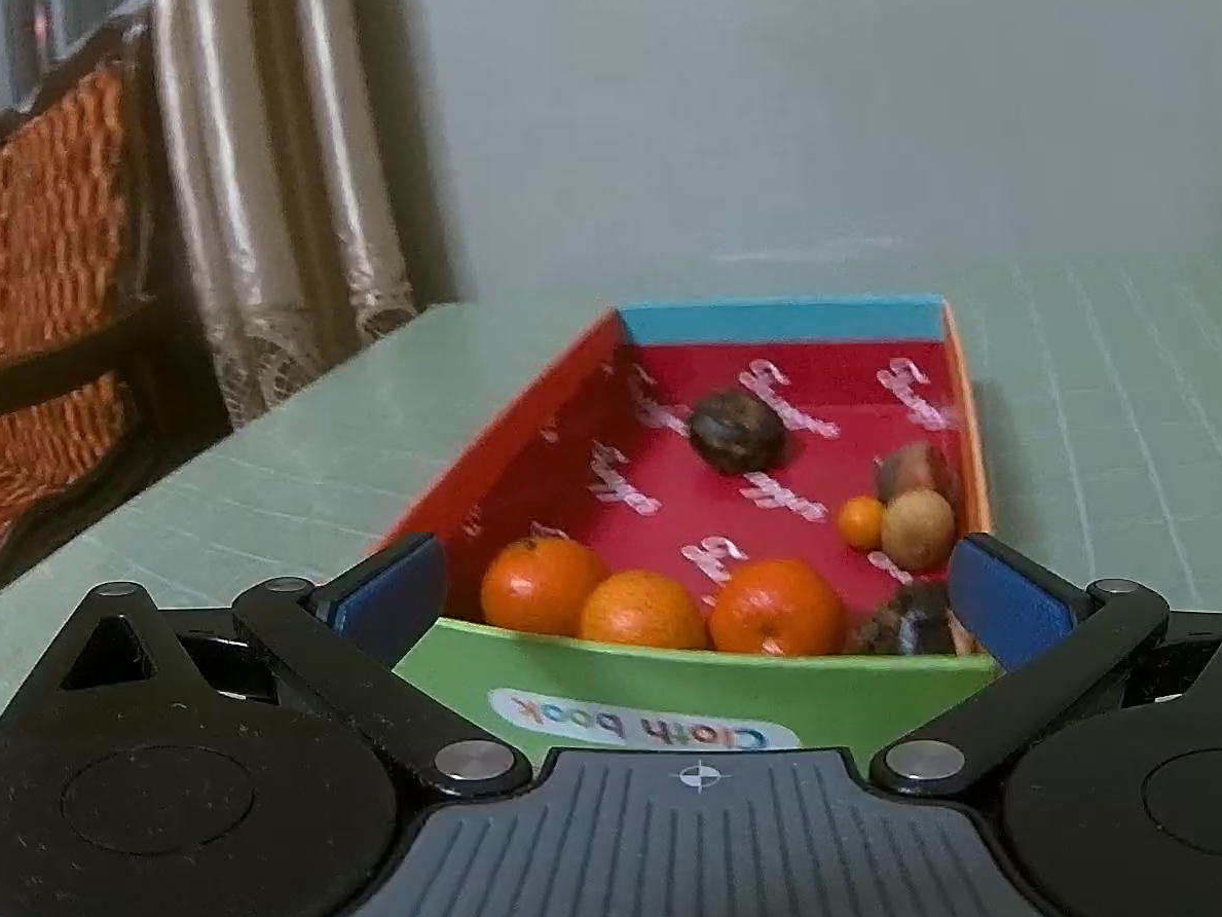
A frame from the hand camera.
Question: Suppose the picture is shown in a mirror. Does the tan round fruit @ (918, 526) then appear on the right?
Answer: No.

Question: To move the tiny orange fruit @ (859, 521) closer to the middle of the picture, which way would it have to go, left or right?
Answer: Left.

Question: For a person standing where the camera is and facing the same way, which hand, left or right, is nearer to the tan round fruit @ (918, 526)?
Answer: Right.

